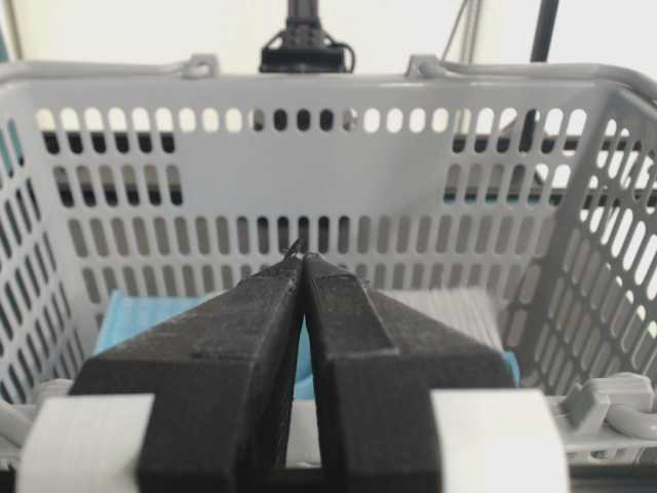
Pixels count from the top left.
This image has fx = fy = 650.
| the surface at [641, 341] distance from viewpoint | 41 cm |
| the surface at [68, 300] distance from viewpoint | 51 cm |
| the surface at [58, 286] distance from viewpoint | 49 cm |
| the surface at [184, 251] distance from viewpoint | 53 cm |
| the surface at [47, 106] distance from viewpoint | 44 cm |
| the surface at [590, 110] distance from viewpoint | 45 cm |
